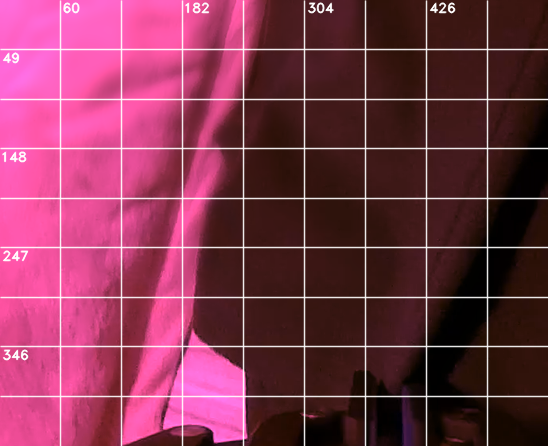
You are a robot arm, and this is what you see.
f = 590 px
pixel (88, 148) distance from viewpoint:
26.7 cm
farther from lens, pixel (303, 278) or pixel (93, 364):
Pixel (93, 364)
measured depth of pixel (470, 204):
15.1 cm
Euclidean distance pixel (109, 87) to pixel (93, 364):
12.5 cm
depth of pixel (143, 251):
25.6 cm
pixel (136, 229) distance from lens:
25.7 cm
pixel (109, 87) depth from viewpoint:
27.0 cm
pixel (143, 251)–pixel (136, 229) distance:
1.0 cm
